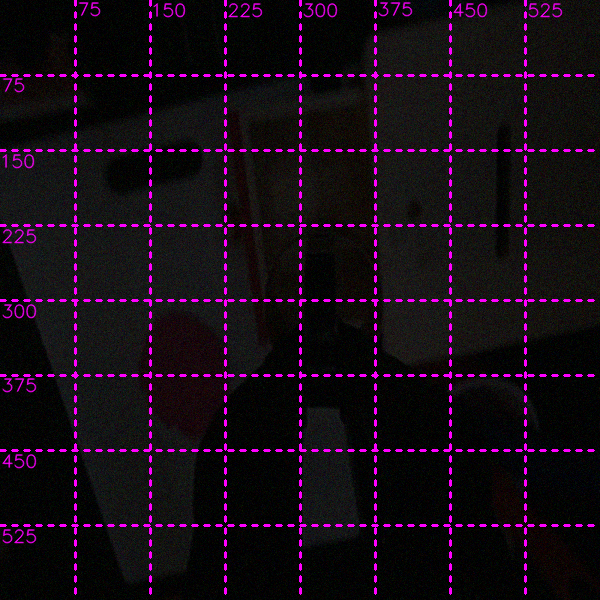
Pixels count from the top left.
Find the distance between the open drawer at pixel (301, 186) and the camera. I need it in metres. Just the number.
0.30
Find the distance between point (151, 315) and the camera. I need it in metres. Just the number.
0.33
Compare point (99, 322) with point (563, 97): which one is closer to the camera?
point (563, 97)
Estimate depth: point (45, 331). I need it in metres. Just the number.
0.34
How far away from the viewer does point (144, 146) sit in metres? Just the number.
0.30
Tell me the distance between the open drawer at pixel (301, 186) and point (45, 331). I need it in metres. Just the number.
0.26
